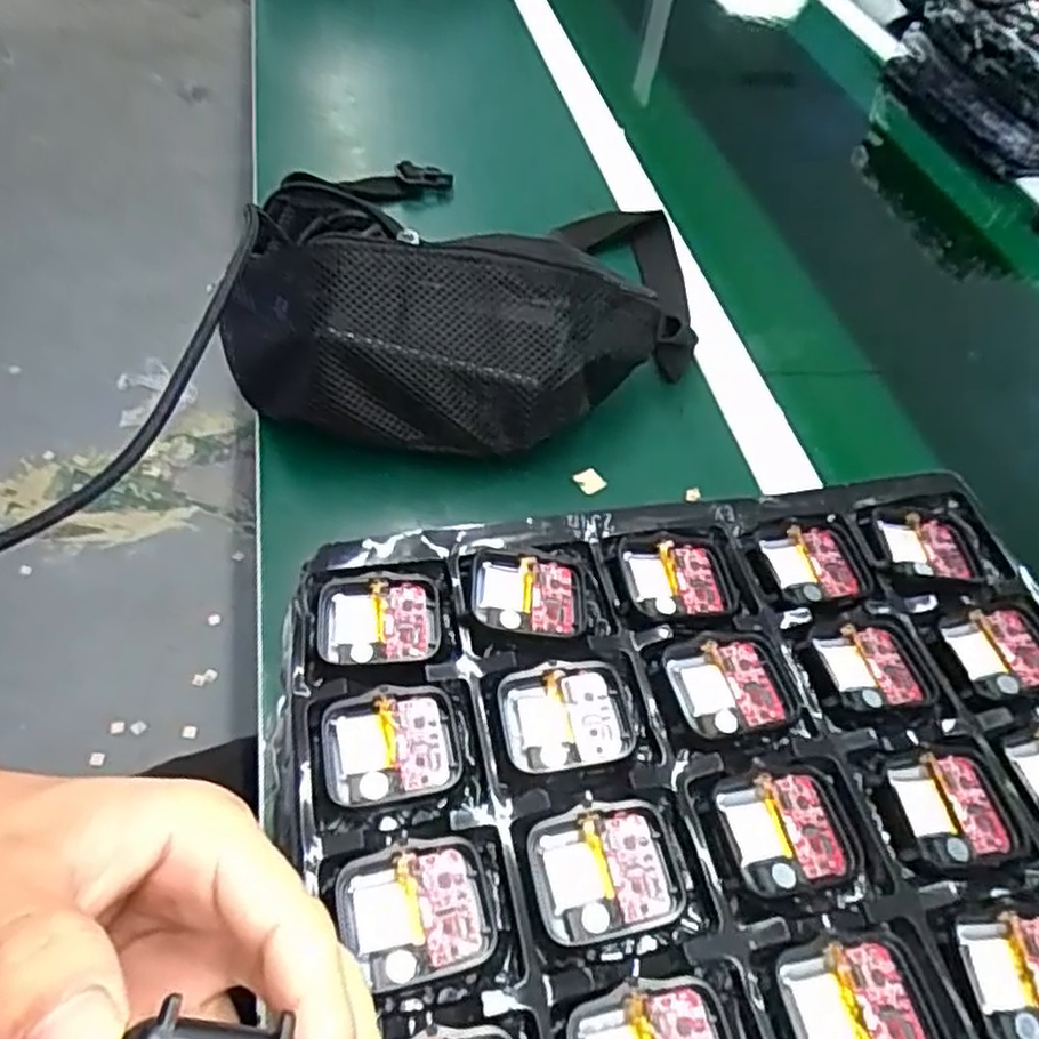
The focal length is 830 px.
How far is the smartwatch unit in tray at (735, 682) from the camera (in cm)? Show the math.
Edge pixels: (707, 638), (741, 735)
True span ≈ 3.6 cm
Span in the image = √((741 − 707)² + (735 − 638)²) = 103 px
Depth = focal length × true span / span in the image = 830 × 3.6 / 103 = 29.0 cm
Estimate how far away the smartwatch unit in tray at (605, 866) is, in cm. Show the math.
Edge pixels: (543, 924), (684, 889)
True span ≈ 4.3 cm
Span in the image = √((684 − 543)² + (924 − 889)²) = 145 px
Depth = focal length × true span / span in the image = 830 × 4.3 / 145 = 24.6 cm
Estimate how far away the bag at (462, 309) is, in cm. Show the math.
Edge pixels: (241, 270), (689, 362)
True span ≈ 26.7 cm
Span in the image = √((689 − 241)² + (362 − 270)²) = 457 px
Depth = focal length × true span / span in the image = 830 × 26.7 / 457 = 48.5 cm
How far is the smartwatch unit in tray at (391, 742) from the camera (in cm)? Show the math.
Edge pixels: (322, 751), (458, 751)
True span ≈ 4.4 cm
Span in the image = 458 − 322 = 136 px
Depth = focal length × true span / span in the image = 830 × 4.4 / 136 = 26.9 cm
